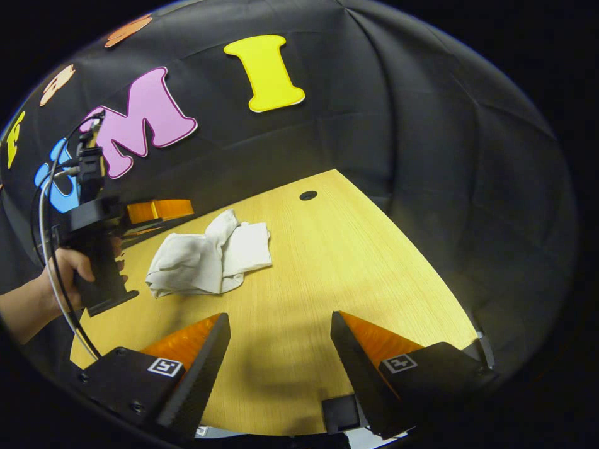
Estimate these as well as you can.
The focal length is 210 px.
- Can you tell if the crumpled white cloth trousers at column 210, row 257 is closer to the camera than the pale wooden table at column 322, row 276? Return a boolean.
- false
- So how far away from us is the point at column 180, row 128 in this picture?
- about 44.1 cm
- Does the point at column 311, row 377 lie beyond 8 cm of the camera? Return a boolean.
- true
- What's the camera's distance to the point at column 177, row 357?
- about 7.0 cm
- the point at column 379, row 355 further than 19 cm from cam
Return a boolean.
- false
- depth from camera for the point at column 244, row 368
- about 22.8 cm
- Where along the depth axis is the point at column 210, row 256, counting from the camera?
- about 41.8 cm
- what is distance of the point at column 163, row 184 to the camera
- about 56.0 cm
